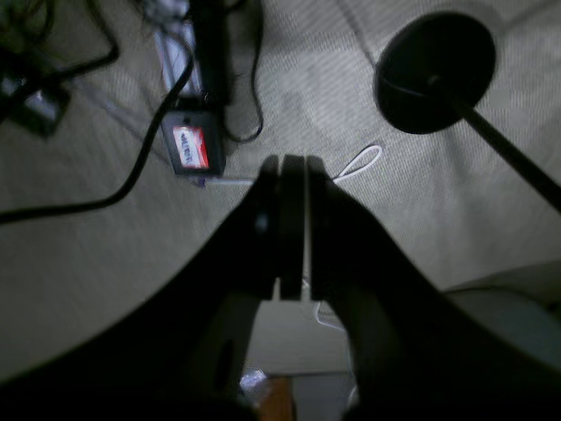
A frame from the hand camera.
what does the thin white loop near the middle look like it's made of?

string or thin cord

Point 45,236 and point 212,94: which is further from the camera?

point 45,236

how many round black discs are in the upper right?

one

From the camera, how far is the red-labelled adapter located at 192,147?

62.9 centimetres

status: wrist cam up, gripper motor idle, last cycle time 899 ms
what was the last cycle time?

899 ms

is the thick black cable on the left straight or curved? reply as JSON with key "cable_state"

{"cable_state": "curved"}

